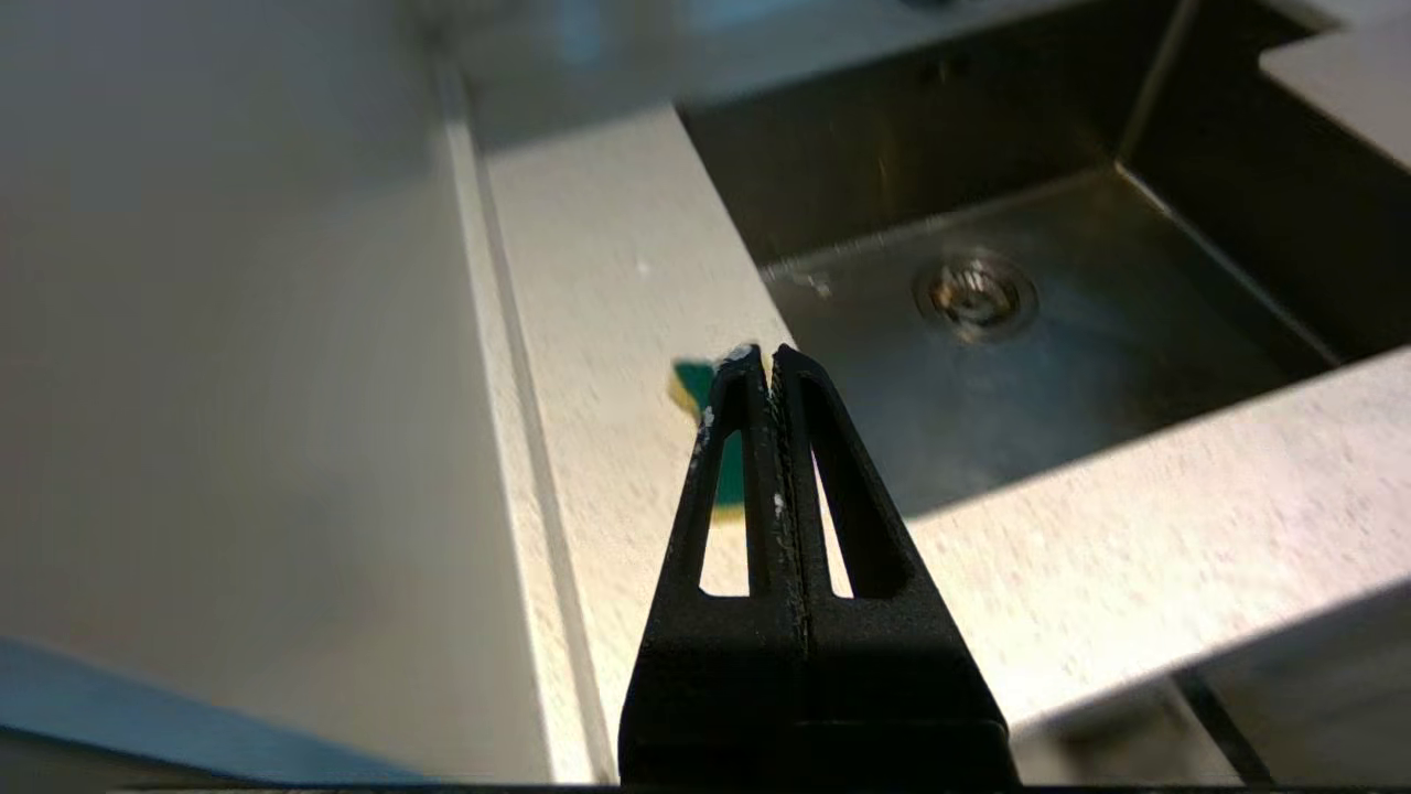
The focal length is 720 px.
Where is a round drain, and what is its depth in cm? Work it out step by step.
Pixel: (977, 296)
Opposite edges: (937, 268), (1022, 326)
Span in pixels = sqrt((1022 - 937)^2 + (326 - 268)^2) = 103 px
Actual span: about 10.0 cm
Distance from the camera = focal length * actual span / span in pixels = 720 * 10.0 / 103 = 69.9 cm
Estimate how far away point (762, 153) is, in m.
0.64
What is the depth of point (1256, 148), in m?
0.62
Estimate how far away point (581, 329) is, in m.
0.44
